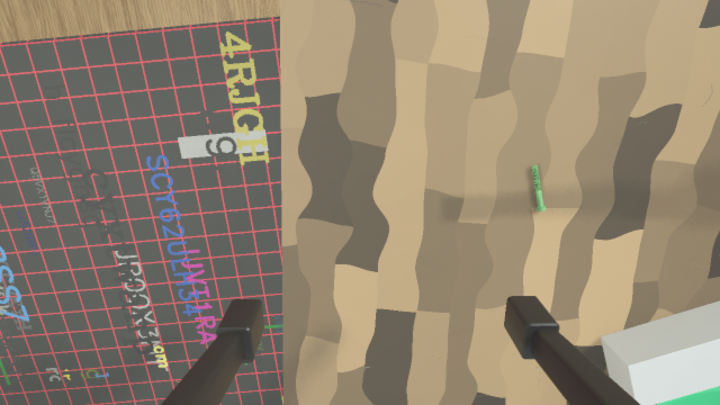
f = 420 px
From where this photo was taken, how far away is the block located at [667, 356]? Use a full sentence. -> The photo places the block located at [667, 356] at a depth of 23.1 cm.
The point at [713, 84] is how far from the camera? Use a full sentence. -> Looking through the camera, the point at [713, 84] is about 21.6 cm away.
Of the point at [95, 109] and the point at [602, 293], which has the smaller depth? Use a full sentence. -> Comparing how far the point at [95, 109] and the point at [602, 293] are from the camera, the nearer is the point at [95, 109].
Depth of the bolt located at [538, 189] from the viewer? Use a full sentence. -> The photo places the bolt located at [538, 189] at a depth of 22.7 cm.
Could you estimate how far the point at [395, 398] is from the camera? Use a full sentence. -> The point at [395, 398] appears at a camera distance of 27.1 cm.
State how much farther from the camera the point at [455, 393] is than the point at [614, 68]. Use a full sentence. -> With the point at [614, 68] set to zero depth, the point at [455, 393] sits at 5.8 cm.
